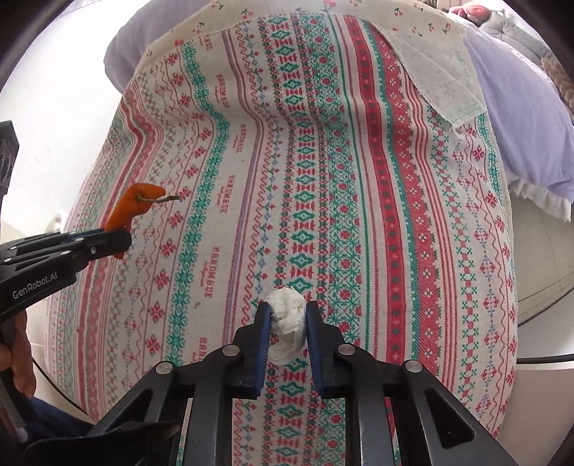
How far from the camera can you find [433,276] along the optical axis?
138 mm

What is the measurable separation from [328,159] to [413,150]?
3.50 inches

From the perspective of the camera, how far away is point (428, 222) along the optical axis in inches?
6.03

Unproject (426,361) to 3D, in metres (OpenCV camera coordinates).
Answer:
(0.098, 0.079, 0.119)

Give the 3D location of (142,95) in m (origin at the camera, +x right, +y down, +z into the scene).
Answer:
(-0.179, -0.189, 0.179)

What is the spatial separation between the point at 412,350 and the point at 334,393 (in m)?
0.10

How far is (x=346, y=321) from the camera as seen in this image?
13.8 centimetres

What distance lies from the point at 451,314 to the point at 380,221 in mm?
92

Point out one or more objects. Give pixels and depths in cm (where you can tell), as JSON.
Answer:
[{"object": "pepper", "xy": [133, 210], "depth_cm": 13.6}, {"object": "crumpled white tissue", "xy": [287, 322], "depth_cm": 10.3}, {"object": "white cloth", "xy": [441, 82]}, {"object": "lilac cover", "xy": [530, 118]}, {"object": "tablecloth", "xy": [358, 179], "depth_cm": 17.5}]

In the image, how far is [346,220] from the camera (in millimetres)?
163

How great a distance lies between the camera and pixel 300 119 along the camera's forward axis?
0.608ft

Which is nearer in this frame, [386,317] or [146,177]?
[386,317]

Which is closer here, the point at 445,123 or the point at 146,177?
the point at 445,123

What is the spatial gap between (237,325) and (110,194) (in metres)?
0.24

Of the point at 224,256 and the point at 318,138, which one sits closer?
the point at 224,256

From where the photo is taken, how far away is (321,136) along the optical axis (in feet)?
0.65

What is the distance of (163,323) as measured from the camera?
15.1cm

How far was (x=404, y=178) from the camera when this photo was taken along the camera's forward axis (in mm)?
170
